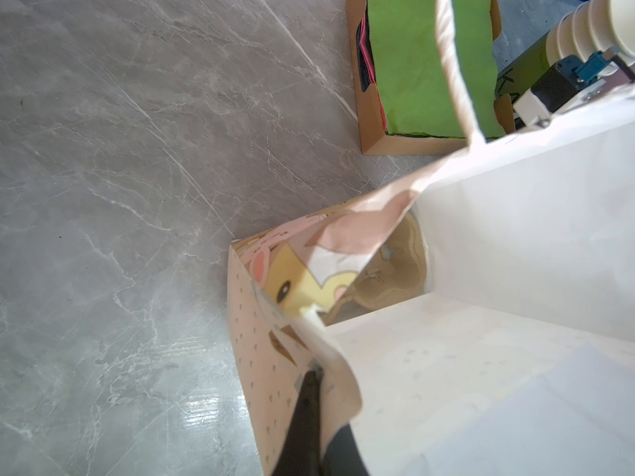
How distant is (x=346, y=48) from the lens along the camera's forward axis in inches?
14.30

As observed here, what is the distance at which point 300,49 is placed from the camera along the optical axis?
0.344 metres

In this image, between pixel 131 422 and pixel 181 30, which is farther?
pixel 181 30

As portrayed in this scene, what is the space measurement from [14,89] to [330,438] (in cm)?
39.6

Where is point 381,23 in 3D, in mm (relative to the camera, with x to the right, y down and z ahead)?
(79, -248, 324)

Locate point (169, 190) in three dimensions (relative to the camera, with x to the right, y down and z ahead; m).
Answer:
(-0.160, -0.048, 0.290)

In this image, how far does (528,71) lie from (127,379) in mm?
608

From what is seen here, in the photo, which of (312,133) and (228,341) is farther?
(312,133)

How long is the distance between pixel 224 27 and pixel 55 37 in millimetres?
168

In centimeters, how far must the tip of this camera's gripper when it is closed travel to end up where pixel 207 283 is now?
23.2

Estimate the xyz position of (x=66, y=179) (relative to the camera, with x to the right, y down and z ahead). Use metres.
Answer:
(-0.247, -0.054, 0.265)

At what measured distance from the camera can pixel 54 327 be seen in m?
0.255

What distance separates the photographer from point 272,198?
320mm

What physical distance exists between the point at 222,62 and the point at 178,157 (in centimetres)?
12.1

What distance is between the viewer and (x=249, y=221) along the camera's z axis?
0.311 m

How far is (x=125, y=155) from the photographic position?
0.280m

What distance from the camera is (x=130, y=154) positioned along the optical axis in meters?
0.282

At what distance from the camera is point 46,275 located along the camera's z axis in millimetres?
256

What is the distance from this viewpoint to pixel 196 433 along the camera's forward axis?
0.282m

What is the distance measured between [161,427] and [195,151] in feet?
0.894

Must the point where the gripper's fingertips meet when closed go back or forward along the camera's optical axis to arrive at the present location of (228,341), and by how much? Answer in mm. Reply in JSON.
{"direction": "forward", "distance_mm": 200}

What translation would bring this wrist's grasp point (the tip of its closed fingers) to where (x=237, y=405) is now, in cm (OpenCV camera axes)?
(-8.8, 12.1, 19.8)

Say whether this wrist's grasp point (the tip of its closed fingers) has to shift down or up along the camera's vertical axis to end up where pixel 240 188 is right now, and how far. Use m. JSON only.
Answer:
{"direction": "up", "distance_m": 0.103}

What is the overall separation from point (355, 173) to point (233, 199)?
15.8 cm

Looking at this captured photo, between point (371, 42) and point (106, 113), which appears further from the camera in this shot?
point (371, 42)
